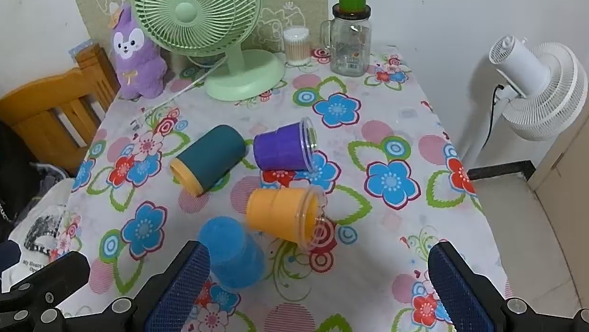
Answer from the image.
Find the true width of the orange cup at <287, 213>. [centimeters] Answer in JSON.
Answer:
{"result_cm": 6.0}
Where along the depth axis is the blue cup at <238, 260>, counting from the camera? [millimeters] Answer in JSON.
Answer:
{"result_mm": 274}
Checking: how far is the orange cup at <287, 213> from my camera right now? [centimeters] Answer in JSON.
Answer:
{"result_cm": 31.4}
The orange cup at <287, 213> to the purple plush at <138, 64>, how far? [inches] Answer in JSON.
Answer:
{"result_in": 19.1}
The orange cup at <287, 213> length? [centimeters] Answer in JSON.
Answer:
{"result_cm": 9.1}
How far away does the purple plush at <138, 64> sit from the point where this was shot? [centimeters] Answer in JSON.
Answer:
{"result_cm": 51.1}
